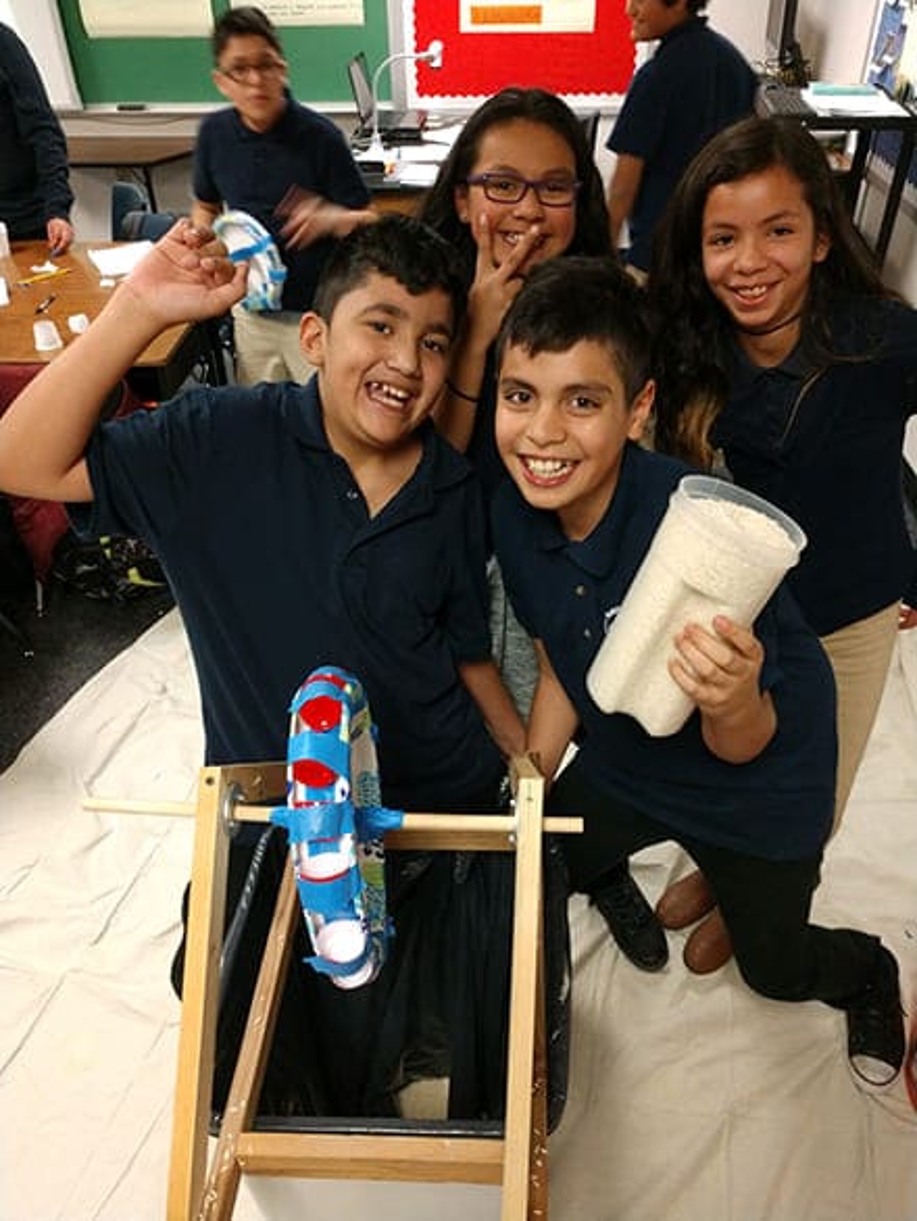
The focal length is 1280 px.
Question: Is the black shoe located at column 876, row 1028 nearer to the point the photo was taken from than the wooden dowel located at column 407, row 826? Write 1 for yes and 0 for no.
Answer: 0

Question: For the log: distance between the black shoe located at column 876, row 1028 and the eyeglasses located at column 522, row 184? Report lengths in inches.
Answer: 45 inches

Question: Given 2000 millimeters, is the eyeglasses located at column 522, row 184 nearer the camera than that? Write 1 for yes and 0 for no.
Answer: 1

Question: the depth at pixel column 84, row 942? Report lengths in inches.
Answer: 72 inches

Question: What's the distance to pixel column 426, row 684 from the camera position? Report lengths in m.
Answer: 1.33 meters

